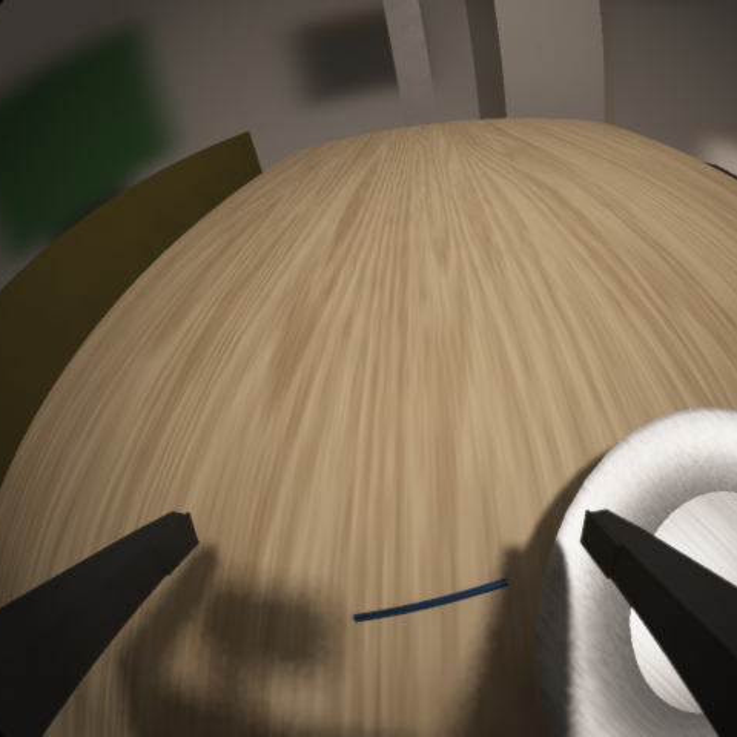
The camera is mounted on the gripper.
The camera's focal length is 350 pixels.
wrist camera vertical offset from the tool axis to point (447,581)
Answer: 0.031 meters down.
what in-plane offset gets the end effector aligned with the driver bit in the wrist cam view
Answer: 0.015 meters to the right, then 0.034 meters down.
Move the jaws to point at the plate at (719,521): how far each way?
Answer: 0.127 meters to the right, then 0.016 meters down.
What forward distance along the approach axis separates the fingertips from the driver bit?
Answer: 0.013 meters.
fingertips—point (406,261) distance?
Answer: 0.216 meters.
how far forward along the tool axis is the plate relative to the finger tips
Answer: 0.005 meters.
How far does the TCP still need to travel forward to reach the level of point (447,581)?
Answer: 0.020 meters.
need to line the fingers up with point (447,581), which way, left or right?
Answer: Right.
